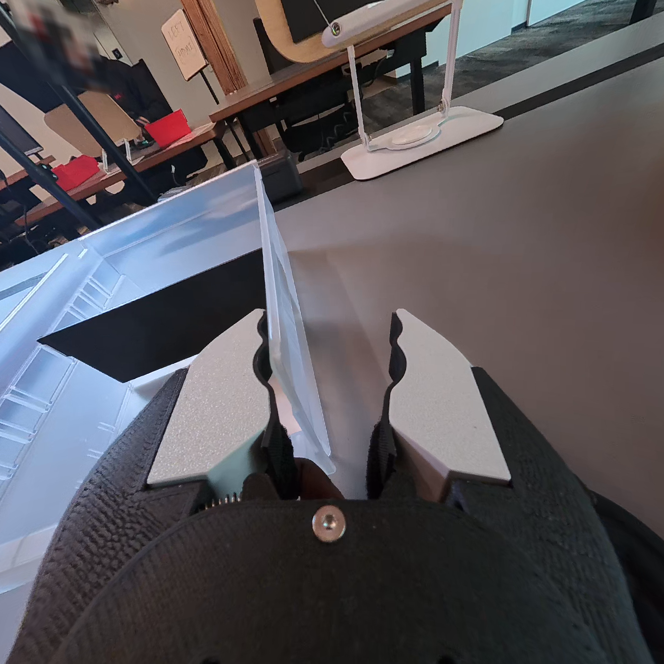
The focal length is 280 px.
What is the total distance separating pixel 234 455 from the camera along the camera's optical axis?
0.065 meters

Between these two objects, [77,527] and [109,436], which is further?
[109,436]

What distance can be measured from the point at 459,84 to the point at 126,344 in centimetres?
401.5

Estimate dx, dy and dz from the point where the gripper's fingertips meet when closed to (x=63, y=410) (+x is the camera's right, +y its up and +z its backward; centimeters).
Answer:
(-20.5, -7.0, -7.0)

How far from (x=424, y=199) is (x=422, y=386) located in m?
0.318

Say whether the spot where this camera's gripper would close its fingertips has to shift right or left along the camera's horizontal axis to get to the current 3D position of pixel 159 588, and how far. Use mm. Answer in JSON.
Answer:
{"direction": "left", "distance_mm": 25}

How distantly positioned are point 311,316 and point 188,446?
7.92 inches

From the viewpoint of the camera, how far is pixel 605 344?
0.543 ft

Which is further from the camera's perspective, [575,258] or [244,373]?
[575,258]

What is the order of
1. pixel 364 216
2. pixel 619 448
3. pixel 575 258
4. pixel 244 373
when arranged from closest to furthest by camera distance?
pixel 244 373 → pixel 619 448 → pixel 575 258 → pixel 364 216

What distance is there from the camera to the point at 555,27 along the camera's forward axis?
3.087 metres

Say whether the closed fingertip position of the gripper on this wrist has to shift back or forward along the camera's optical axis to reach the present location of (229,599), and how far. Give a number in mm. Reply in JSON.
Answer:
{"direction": "back", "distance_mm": 102}

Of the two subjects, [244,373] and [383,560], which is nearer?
[383,560]

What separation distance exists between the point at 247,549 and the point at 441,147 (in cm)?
49.8

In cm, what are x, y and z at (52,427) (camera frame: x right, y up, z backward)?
(-20.3, -6.9, -20.2)

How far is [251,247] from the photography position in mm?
329

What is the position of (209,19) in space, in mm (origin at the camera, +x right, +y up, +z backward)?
(-793, 2030, -1808)

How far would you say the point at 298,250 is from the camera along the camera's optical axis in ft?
1.143

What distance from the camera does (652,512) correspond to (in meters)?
0.117

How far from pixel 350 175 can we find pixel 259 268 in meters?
0.335

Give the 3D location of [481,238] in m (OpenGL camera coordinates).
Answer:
(0.139, 0.087, -0.259)

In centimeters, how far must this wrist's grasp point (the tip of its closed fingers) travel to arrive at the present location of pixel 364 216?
25.3

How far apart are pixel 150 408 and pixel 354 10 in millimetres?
471

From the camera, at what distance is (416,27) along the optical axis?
1214mm

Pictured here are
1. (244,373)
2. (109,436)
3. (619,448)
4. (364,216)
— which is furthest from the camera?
(364,216)

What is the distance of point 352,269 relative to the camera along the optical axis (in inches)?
11.38

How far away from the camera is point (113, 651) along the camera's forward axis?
0.121 ft
